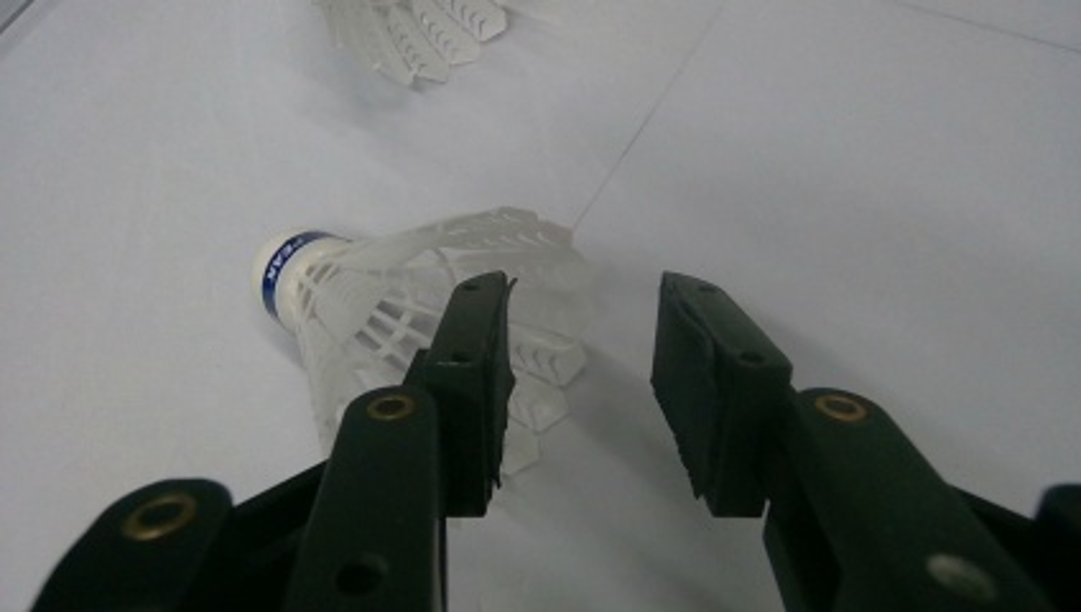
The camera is 129mm above the work surface.
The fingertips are 21mm off the work surface.
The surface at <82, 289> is 0mm above the work surface.
